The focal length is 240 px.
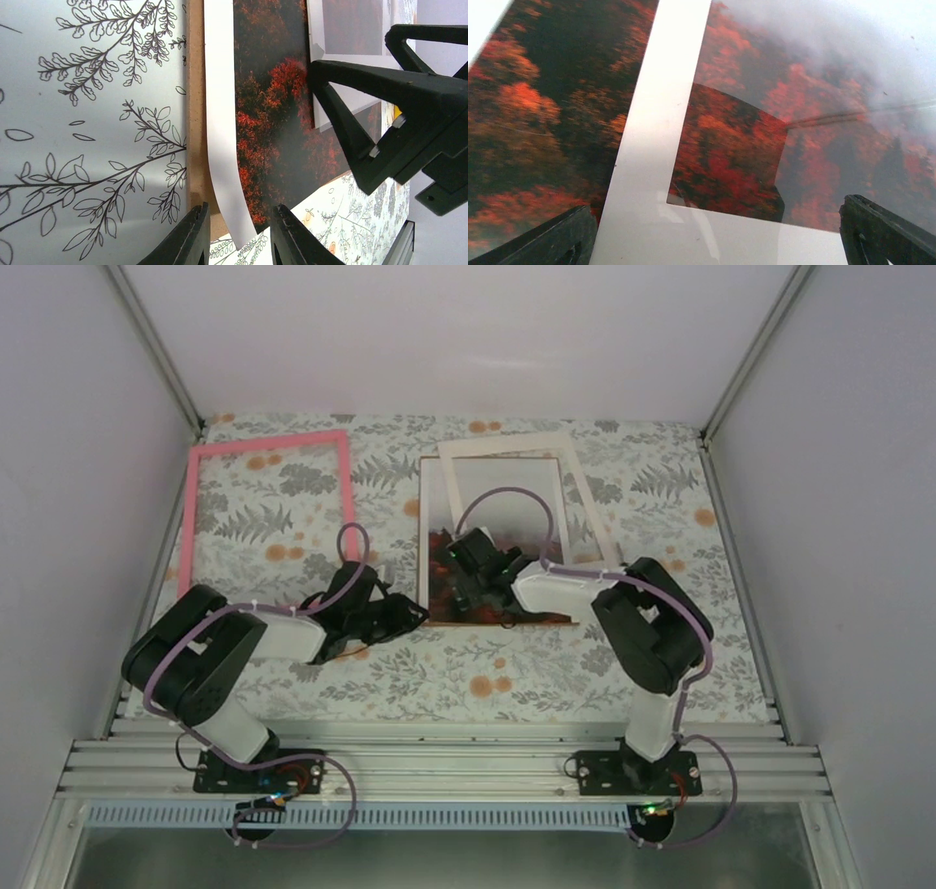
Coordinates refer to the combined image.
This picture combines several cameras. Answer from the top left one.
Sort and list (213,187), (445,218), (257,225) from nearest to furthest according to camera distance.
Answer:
(213,187) → (257,225) → (445,218)

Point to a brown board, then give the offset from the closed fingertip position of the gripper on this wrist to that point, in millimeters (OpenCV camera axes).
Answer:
(195, 110), offset (-18, -43, 1)

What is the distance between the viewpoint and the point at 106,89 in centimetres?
7.2

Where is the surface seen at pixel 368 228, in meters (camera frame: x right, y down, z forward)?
(0.171, 0.124, 0.302)

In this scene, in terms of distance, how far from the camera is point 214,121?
0.329ft

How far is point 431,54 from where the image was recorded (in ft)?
1.773

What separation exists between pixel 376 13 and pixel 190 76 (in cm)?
26.6

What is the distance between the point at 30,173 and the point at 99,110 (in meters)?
0.023

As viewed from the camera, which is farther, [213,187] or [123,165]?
[213,187]

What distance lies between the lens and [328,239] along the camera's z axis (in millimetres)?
207

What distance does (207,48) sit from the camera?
9.6 centimetres

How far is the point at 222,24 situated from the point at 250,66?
0.023 m

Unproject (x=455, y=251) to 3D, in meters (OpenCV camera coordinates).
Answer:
(0.498, 0.270, 0.536)

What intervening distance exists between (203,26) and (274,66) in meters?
0.047

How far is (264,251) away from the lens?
0.450ft

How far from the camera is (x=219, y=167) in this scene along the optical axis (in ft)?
0.341

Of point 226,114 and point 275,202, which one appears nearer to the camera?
point 226,114

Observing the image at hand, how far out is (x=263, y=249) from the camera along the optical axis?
0.136m
